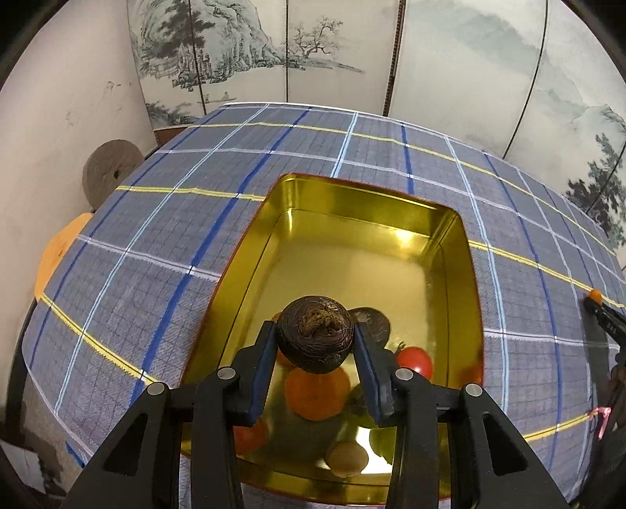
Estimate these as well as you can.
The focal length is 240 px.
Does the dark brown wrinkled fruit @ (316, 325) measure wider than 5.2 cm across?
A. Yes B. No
B
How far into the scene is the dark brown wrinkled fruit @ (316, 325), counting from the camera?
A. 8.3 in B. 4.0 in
B
